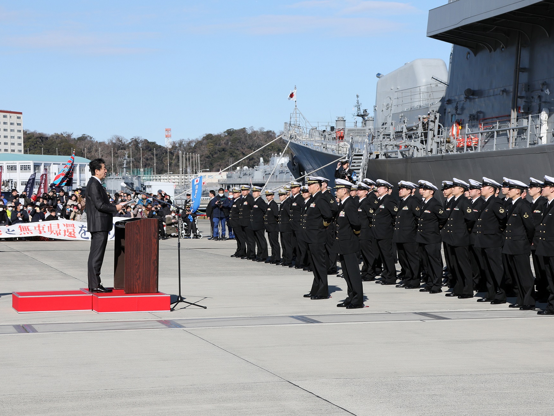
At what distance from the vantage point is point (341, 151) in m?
36.6

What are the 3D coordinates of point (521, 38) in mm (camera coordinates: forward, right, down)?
(20321, 7087, -4896)

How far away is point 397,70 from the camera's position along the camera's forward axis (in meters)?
32.8

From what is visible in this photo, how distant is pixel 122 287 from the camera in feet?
28.9

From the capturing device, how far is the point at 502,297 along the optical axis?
923cm

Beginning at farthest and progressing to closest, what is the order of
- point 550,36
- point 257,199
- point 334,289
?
point 550,36
point 257,199
point 334,289

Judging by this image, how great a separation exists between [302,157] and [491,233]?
3250 centimetres

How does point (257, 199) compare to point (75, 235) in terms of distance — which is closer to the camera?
point (257, 199)

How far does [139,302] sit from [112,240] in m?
14.5

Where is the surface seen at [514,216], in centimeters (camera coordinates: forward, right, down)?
(885, 299, 10)

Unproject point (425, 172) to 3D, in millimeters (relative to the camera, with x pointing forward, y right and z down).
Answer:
(22076, 4666, -1129)

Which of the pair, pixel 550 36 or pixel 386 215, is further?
pixel 550 36

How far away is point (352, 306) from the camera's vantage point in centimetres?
878

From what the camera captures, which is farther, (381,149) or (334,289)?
(381,149)

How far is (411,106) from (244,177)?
3425 cm

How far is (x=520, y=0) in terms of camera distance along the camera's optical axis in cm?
1846

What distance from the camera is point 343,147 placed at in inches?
1453

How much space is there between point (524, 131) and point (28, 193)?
22018 mm

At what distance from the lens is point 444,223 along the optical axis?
10.5 m

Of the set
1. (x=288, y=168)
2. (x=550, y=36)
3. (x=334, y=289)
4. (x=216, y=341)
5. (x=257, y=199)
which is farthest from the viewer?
(x=288, y=168)

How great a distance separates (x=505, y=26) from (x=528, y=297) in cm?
1370

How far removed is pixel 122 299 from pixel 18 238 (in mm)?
14668

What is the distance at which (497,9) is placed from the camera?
63.4 feet
